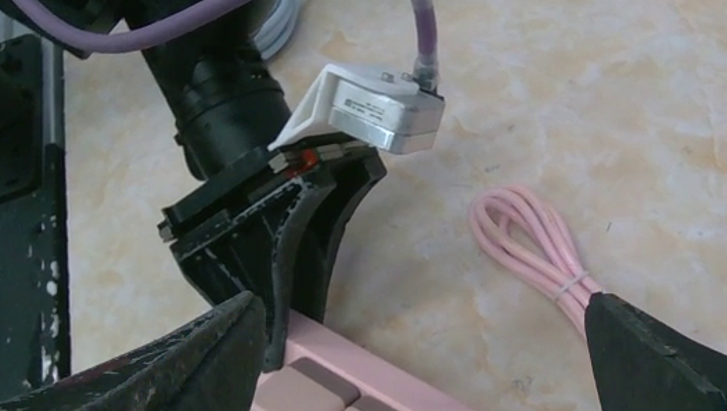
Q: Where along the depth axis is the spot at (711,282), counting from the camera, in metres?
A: I'd estimate 0.333m.
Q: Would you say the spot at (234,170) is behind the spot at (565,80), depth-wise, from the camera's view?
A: no
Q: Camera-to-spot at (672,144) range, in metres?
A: About 0.389m from the camera.
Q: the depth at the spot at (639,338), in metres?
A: It's about 0.106m away.
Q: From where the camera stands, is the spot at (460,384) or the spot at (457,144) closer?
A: That would be the spot at (460,384).
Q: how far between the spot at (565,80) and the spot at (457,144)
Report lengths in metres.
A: Estimated: 0.099m.
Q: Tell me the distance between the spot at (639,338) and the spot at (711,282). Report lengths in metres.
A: Looks like 0.276m.
